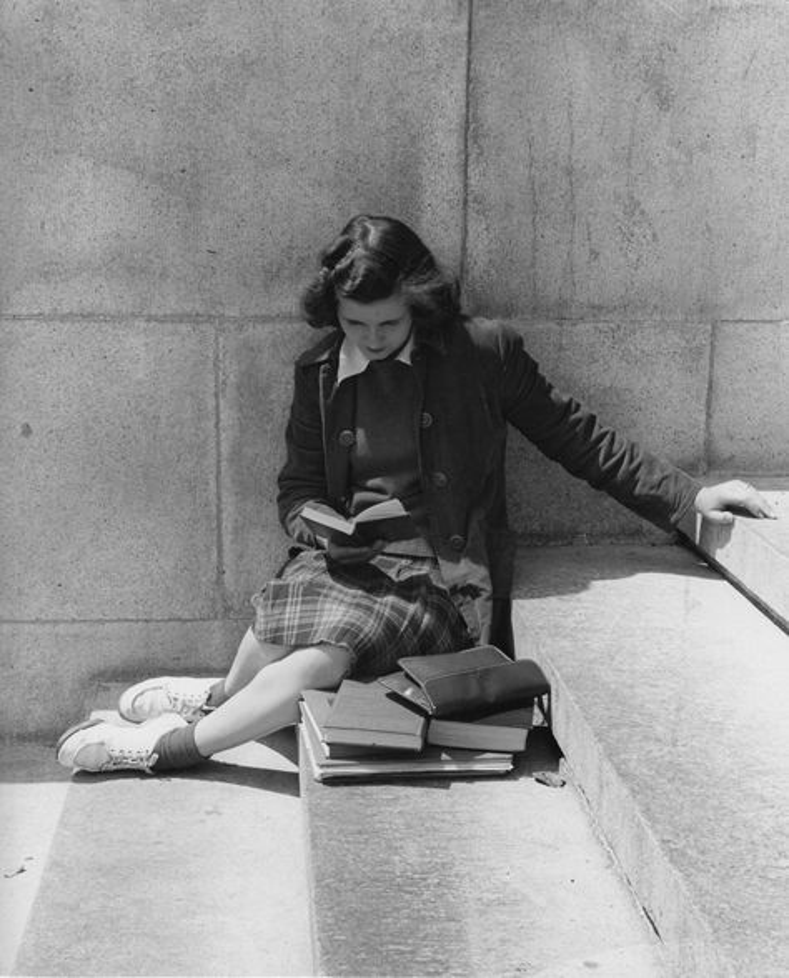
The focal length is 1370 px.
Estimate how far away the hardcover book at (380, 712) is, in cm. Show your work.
Opposite edges: (326, 713), (427, 722)
Physical size ≈ 25.3 cm
Size in pixels = √((427 − 326)² + (722 − 713)²) = 101 px
Depth = focal length × physical size / size in pixels = 1370 × 25.3 / 101 = 343.2 cm
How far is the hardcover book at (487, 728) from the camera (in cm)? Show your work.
Opposite edges: (426, 742), (532, 727)
Physical size ≈ 27.1 cm
Size in pixels = √((532 − 426)² + (742 − 727)²) = 107 px
Depth = focal length × physical size / size in pixels = 1370 × 27.1 / 107 = 347.0 cm
